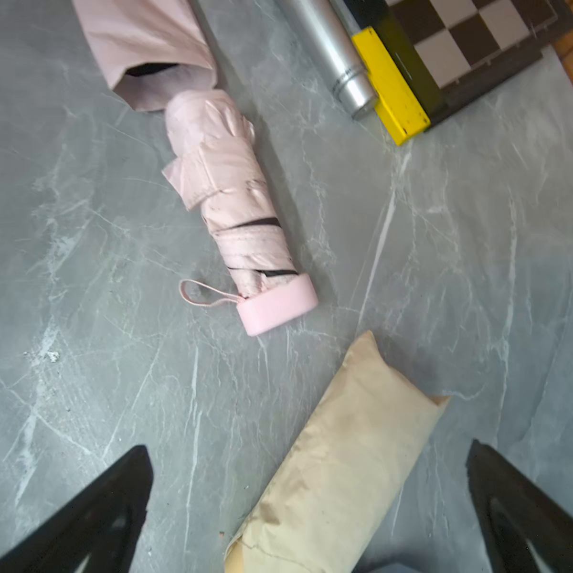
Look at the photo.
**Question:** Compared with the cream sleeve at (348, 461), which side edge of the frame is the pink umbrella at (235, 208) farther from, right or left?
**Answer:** Right.

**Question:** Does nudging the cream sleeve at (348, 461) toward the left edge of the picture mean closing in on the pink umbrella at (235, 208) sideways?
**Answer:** Yes.

